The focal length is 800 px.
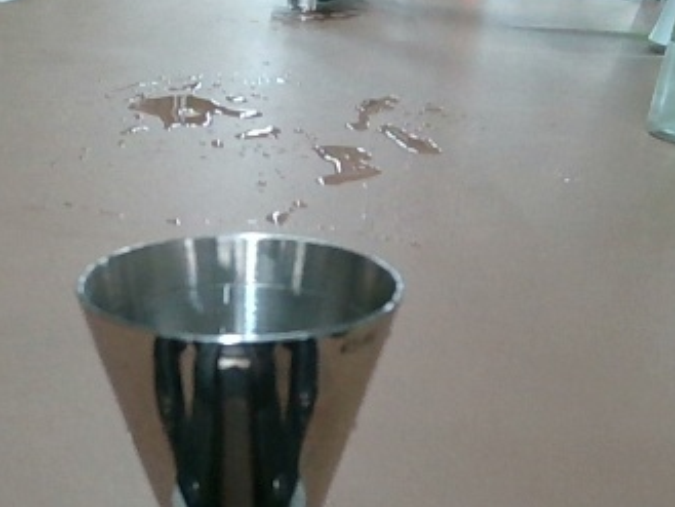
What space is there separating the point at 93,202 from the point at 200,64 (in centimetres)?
40.6

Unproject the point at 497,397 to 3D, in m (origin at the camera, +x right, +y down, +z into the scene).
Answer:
(0.067, 0.060, 0.335)

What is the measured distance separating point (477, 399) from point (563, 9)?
4.428 feet

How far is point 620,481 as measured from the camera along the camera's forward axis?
292 mm

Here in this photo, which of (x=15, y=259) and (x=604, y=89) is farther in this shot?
(x=604, y=89)

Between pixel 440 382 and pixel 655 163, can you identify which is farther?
pixel 655 163

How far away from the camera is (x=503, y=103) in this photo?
0.81 metres

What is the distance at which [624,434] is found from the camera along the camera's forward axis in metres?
0.32

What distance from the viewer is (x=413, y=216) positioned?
1.672 ft

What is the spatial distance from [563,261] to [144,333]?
404 mm

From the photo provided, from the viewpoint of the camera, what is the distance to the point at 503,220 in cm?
52.0

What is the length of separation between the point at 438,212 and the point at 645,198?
0.17 m

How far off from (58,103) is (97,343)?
62.3 centimetres

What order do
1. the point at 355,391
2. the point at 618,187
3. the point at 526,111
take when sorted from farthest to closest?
the point at 526,111 > the point at 618,187 > the point at 355,391

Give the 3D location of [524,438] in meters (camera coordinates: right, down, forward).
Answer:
(0.073, 0.072, 0.311)

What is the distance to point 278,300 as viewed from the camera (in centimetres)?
13.5

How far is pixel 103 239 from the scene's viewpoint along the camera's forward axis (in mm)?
438

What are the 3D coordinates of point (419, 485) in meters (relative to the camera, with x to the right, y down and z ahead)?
(0.029, 0.082, 0.279)

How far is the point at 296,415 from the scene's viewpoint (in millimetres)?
102

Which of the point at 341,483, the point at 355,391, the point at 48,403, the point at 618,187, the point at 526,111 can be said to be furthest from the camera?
the point at 526,111

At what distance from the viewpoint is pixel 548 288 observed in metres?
0.43

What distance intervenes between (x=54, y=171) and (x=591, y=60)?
2.532 ft

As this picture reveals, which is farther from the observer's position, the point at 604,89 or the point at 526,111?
the point at 604,89
